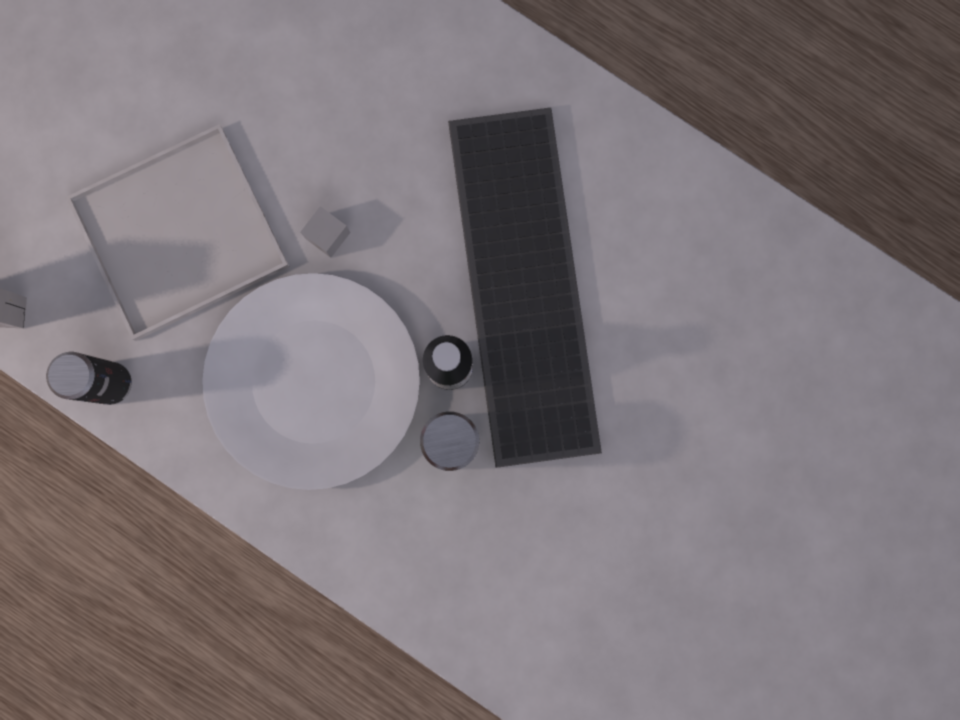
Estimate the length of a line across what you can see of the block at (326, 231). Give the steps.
True size ≈ 4.6 cm
Opposite edges: (310, 220), (341, 243)
Apparent size = √((341 - 310)² + (243 - 220)²) = 39 px
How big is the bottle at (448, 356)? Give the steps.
True size ≈ 6.2 cm
Opposite edges: (448, 335), (448, 389)
Apparent size = 389 - 335 = 54 px
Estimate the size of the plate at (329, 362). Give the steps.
True size ≈ 26.0 cm
Opposite edges: (234, 458), (387, 304)
Apparent size = √((387 - 234)² + (458 - 304)²) = 217 px
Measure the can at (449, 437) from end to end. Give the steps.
True size ≈ 6.5 cm
Opposite edges: (449, 411), (449, 470)
Apparent size = 470 - 411 = 59 px
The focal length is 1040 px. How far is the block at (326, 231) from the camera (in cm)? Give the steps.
Distance from the camera = focal length × true size / apparent size = 1040 × 4.6 / 39 = 122.7 cm
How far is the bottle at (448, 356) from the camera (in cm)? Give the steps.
Distance from the camera = focal length × true size / apparent size = 1040 × 6.2 / 54 = 119.4 cm
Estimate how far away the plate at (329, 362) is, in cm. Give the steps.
Distance from the camera = focal length × true size / apparent size = 1040 × 26.0 / 217 = 124.6 cm
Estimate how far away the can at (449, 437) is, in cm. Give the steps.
Distance from the camera = focal length × true size / apparent size = 1040 × 6.5 / 59 = 114.6 cm
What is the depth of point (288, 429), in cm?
126.7
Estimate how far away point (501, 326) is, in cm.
126.6
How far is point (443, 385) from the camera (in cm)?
119.6
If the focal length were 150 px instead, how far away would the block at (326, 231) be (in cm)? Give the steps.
Distance from the camera = focal length × true size / apparent size = 150 × 4.6 / 39 = 17.7 cm
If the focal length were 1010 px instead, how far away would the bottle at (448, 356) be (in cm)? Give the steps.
Distance from the camera = focal length × true size / apparent size = 1010 × 6.2 / 54 = 116.0 cm
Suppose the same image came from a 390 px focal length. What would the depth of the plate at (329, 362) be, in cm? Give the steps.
Distance from the camera = focal length × true size / apparent size = 390 × 26.0 / 217 = 46.7 cm
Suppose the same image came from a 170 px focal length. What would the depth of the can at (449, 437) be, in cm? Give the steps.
Distance from the camera = focal length × true size / apparent size = 170 × 6.5 / 59 = 18.7 cm
